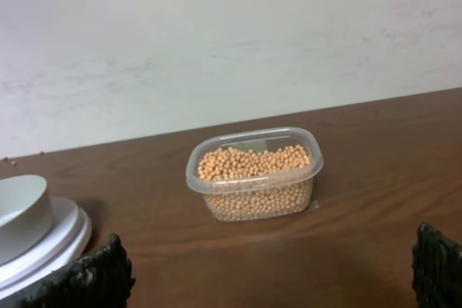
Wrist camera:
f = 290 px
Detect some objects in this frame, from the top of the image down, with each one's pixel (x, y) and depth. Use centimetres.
- tan soybean: [230, 163]; 35.9 cm
- clear plastic container: [277, 194]; 32.5 cm

